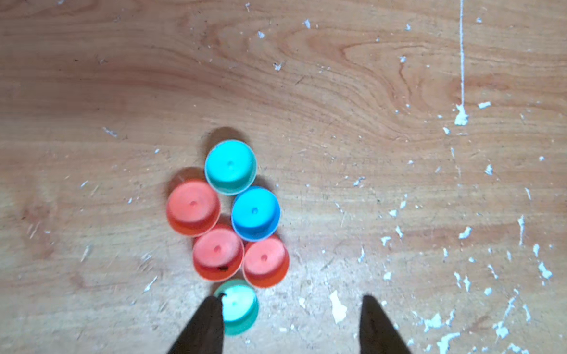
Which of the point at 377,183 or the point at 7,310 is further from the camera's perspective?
the point at 377,183

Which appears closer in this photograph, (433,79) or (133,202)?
(133,202)

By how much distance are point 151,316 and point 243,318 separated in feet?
0.16

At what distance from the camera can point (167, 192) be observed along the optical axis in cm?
16.7

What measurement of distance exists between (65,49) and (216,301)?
0.412ft

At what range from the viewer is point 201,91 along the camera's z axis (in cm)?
16.1

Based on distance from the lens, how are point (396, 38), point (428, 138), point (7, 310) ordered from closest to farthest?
point (7, 310) → point (396, 38) → point (428, 138)

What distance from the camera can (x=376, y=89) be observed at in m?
0.19

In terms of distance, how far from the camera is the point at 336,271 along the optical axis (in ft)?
0.68

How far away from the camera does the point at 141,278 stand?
17.3 cm

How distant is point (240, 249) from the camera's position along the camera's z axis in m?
0.18

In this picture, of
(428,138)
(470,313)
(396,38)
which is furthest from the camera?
(470,313)

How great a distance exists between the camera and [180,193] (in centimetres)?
16.7

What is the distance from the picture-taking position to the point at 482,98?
0.21 metres

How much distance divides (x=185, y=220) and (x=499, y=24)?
230 mm

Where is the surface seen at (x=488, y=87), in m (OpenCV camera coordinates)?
(0.139, -0.058, 0.212)

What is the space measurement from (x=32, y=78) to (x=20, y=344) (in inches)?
4.56

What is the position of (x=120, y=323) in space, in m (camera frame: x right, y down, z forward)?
(-0.082, 0.068, 0.175)

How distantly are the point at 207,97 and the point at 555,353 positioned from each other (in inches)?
13.23

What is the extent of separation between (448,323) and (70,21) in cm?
28.5

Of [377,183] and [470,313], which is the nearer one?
[377,183]

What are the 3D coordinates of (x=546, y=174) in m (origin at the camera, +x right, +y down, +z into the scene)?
(0.198, -0.003, 0.244)

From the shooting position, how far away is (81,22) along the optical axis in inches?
5.50
